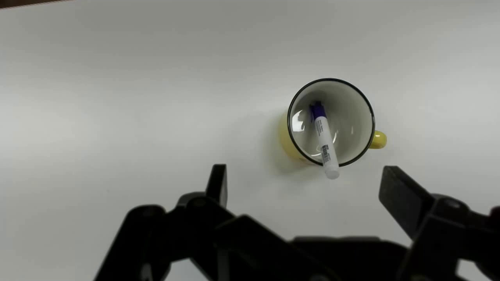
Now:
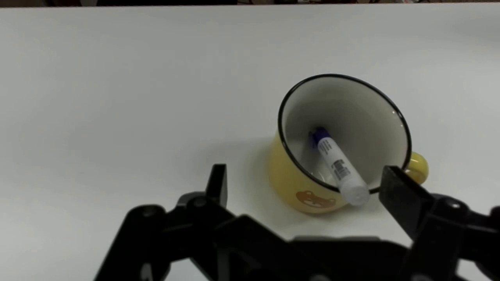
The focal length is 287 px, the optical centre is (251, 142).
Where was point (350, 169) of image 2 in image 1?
[332, 155]
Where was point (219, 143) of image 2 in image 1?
[244, 115]
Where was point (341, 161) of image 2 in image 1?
[327, 147]
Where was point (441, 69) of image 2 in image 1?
[427, 32]
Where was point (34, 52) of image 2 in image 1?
[90, 46]
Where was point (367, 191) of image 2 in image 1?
[339, 170]
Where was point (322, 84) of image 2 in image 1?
[319, 85]
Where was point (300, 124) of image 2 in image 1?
[303, 103]
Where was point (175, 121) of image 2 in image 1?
[209, 99]
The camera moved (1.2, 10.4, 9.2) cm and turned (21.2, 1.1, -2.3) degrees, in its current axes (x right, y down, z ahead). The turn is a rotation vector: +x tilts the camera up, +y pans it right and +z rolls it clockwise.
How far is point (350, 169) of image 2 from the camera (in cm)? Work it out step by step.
Same point in image 1: (332, 155)
Lens distortion: small
With the camera's turn undone = (332, 155) rotated by (-21.2, -1.1, 2.3) degrees = (330, 272)
Disparity in y = 272 - 169 = 103 px
Pixels from centre = 272 - 142 = 130 px
Depth = (focal length * move down - pixels from centre * move ahead) / disparity = (287 * 10.4 - 130 * 9.2) / 103 = (2984.8 - 1196) / 103 = 1788.8 / 103 = 17.4 cm
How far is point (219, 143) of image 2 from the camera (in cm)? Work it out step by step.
Same point in image 1: (244, 115)
Lens distortion: small
With the camera's turn undone = (244, 115) rotated by (-21.2, -1.1, 2.3) degrees = (237, 223)
Disparity in y = 223 - 143 = 80 px
Pixels from centre = 223 - 142 = 81 px
Depth = (focal length * move down - pixels from centre * move ahead) / disparity = (287 * 10.4 - 81 * 9.2) / 80 = (2984.8 - 745.2) / 80 = 2239.6 / 80 = 28.0 cm
